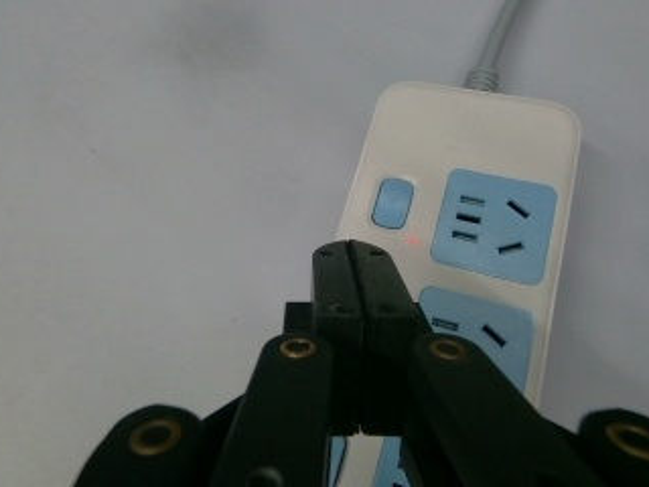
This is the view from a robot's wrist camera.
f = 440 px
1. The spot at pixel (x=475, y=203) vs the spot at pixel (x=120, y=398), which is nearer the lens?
spot at pixel (x=475, y=203)
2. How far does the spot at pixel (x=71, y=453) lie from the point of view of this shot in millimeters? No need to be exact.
166
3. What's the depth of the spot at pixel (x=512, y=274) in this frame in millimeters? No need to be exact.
138
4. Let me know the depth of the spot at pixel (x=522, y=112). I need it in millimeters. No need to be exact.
154
